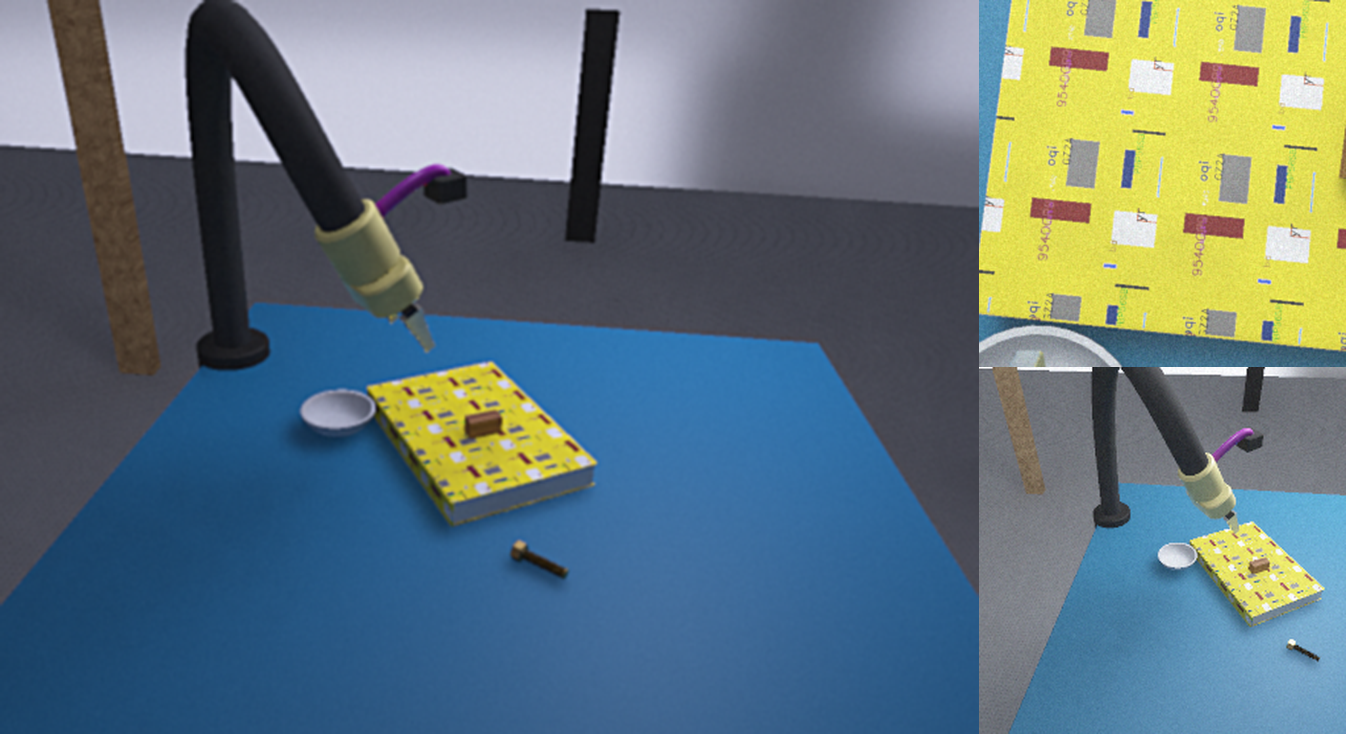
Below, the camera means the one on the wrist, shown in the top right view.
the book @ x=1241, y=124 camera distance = 23.5cm
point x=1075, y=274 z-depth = 24.0cm
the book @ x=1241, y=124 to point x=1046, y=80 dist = 7.5cm
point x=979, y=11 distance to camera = 27.1cm
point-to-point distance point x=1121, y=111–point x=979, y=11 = 8.4cm
